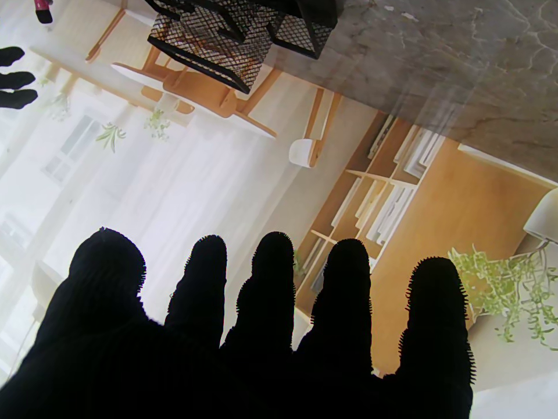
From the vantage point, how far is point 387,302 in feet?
1.554

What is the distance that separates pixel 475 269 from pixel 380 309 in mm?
146

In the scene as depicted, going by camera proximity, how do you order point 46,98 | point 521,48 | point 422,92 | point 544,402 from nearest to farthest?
point 521,48 < point 422,92 < point 544,402 < point 46,98

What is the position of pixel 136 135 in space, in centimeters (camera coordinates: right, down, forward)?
(-27.4, -14.1, 59.6)

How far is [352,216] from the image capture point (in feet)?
1.634

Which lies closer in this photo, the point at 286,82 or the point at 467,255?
the point at 467,255

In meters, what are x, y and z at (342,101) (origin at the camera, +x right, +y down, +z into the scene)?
(0.105, -0.179, 0.539)

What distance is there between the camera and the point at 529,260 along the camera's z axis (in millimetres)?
463

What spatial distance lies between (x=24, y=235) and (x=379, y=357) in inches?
27.04

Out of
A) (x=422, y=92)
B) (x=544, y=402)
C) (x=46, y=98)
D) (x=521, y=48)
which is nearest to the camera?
(x=521, y=48)

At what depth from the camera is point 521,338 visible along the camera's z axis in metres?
0.455

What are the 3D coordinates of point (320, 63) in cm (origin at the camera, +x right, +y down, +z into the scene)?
(5.6, -20.1, 44.5)

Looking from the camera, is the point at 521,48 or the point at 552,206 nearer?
the point at 521,48

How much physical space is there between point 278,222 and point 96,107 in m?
0.472

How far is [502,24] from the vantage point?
22.0 centimetres

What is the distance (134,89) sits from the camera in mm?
634

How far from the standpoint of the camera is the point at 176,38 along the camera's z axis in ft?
0.975

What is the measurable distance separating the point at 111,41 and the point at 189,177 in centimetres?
40.0

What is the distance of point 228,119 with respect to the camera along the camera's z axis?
0.564 metres

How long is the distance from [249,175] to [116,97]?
13.90 inches

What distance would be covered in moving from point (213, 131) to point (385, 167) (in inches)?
11.74

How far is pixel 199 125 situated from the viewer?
57.0 centimetres
